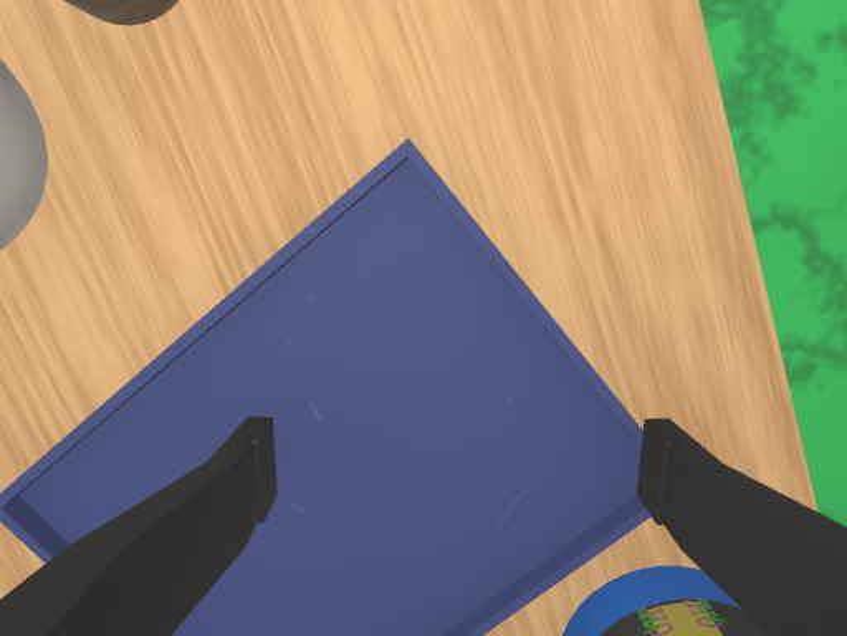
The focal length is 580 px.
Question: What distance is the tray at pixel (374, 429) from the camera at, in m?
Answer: 0.17

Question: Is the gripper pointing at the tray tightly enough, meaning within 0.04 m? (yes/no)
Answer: yes

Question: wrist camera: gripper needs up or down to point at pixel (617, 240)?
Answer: up

